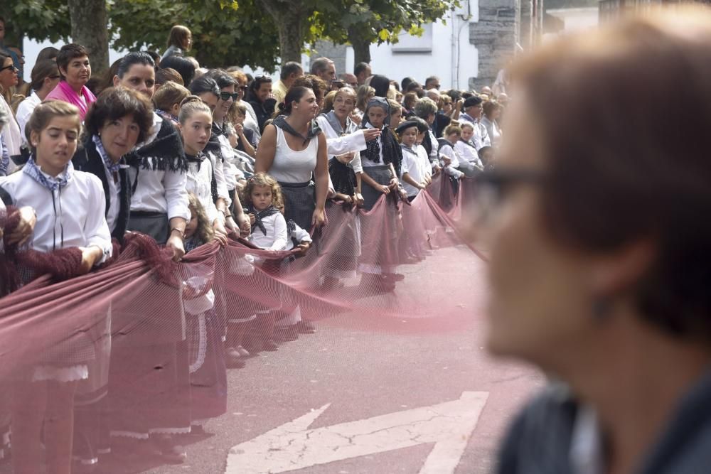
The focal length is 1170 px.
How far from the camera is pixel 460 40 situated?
44719 millimetres

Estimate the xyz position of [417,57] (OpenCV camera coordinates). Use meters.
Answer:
(2.46, -7.11, 46.28)

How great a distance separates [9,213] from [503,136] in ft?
11.2

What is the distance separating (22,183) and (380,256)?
5.30 m

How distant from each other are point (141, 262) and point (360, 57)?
64.6 ft

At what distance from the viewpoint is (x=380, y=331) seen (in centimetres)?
768

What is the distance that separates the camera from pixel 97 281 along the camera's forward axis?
4668 mm

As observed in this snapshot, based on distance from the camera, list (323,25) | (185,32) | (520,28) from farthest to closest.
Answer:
(520,28), (323,25), (185,32)

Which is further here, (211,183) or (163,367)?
(211,183)

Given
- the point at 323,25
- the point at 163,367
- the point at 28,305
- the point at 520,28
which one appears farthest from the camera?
the point at 520,28

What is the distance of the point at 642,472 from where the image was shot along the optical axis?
1.04 metres

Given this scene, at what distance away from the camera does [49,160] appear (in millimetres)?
4547

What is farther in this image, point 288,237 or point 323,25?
point 323,25

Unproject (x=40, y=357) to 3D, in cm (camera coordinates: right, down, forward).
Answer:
(-115, 44, 429)

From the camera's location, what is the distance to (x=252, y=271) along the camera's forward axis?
6301mm

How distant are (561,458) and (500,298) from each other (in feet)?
0.83

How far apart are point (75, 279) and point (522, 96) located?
3667mm

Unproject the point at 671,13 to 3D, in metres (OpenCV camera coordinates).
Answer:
(0.28, -0.20, 1.05)

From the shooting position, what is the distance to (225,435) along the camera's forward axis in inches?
221

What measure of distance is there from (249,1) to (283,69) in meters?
6.12

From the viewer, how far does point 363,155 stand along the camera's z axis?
1110cm

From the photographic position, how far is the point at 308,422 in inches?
233

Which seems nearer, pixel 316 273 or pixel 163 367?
pixel 163 367
